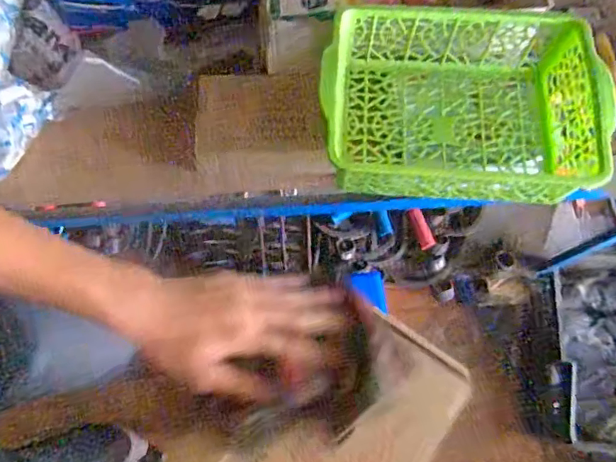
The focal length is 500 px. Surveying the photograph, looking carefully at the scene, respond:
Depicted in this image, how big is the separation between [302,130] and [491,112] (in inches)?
9.49

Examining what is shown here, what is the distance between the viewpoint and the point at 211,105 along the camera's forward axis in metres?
0.716

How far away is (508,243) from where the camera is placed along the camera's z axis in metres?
1.182

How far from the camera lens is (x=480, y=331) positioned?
123.7 cm

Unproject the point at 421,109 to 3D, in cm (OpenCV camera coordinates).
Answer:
(14.0, -15.0, 63.6)

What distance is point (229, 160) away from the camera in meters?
0.707

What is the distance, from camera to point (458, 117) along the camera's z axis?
0.635 meters

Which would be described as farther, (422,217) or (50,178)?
(422,217)

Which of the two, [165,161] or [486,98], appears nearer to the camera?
[486,98]

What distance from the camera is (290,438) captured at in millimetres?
395

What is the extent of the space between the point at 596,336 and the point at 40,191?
1219mm

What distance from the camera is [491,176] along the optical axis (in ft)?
1.719

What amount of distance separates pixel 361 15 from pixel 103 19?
367mm

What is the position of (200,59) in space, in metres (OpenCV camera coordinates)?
(-0.155, -0.246, 0.723)

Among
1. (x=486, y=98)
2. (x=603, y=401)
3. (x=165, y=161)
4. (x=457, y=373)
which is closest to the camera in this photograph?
(x=457, y=373)

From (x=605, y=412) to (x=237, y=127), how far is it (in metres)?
1.058

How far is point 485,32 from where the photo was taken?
2.002 ft

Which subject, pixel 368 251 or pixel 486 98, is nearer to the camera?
pixel 486 98

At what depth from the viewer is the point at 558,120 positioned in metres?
0.615

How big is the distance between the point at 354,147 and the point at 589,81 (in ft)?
0.869

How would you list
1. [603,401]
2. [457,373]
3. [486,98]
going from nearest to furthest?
[457,373] → [486,98] → [603,401]

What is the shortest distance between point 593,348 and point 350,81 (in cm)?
95.2

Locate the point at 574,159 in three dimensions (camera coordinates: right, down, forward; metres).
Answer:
(0.293, -0.078, 0.572)
